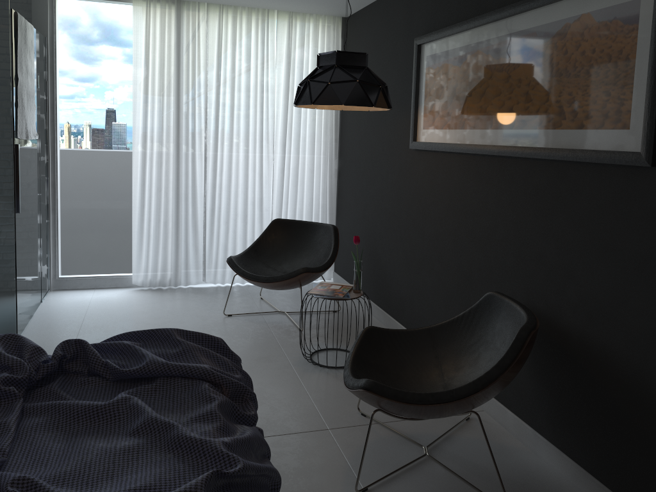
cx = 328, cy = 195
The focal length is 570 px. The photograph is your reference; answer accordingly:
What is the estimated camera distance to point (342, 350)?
12.2 feet

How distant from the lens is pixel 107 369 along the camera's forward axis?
1.93 meters

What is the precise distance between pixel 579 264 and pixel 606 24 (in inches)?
37.5

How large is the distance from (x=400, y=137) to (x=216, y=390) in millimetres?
2567

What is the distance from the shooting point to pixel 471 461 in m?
2.49

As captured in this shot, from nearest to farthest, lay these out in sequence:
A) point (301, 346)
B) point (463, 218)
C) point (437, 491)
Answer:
point (437, 491)
point (463, 218)
point (301, 346)

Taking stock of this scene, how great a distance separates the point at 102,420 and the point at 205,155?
351cm

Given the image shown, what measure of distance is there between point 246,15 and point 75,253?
2.55 metres

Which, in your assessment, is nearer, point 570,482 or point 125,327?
point 570,482

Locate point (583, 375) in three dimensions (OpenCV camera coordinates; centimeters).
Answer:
(104, 73, 229)

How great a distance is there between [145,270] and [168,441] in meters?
3.61

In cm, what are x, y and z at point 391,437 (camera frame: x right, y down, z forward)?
(30, 114, 266)

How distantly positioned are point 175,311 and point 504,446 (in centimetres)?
269

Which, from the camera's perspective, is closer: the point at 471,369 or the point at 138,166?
the point at 471,369

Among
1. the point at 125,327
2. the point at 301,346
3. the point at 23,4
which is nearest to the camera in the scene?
the point at 301,346

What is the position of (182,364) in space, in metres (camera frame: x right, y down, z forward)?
(-0.48, 0.56, 1.86)

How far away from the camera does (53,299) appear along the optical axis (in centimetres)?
457

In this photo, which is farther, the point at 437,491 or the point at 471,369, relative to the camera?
the point at 471,369

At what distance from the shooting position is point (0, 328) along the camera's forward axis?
11.9 ft

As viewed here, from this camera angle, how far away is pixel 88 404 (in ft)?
5.55

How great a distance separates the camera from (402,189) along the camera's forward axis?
3973 mm

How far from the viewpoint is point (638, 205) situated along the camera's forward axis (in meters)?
2.04

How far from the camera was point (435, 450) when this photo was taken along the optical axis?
2569mm
